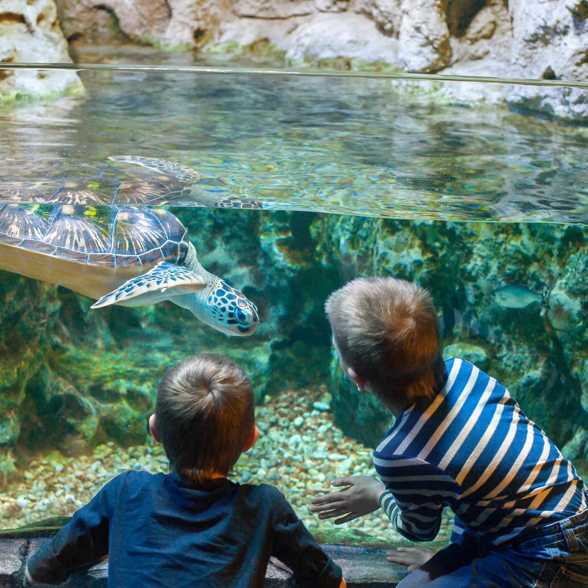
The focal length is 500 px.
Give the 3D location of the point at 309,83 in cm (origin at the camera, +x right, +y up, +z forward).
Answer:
(15, 212, 504)

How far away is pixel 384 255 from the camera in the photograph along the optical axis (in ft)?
9.03

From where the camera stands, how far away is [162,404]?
1.23 m

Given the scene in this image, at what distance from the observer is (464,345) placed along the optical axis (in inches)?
101

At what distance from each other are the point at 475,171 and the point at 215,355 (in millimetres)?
1824

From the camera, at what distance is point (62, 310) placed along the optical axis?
271 centimetres

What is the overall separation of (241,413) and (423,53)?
7.24m

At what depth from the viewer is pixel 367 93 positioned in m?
4.64

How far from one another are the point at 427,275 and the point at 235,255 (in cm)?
117

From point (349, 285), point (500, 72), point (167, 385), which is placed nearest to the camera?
point (167, 385)

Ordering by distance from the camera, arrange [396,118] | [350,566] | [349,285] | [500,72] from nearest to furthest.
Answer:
1. [349,285]
2. [350,566]
3. [396,118]
4. [500,72]

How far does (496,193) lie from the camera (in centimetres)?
243

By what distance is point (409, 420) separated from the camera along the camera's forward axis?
4.62 ft

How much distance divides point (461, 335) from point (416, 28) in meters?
6.07

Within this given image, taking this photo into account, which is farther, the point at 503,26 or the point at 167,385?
the point at 503,26

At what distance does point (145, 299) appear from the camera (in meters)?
2.51

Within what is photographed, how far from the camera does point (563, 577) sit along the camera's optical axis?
136cm

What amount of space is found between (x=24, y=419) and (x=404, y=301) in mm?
2088

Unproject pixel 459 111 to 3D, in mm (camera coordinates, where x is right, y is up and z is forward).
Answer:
(1448, 1598, 4367)

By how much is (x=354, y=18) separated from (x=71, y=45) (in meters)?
5.07

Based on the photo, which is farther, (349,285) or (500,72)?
(500,72)

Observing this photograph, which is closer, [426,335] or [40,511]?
[426,335]

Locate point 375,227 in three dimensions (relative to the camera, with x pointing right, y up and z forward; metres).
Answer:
(0.46, 0.38, 2.81)
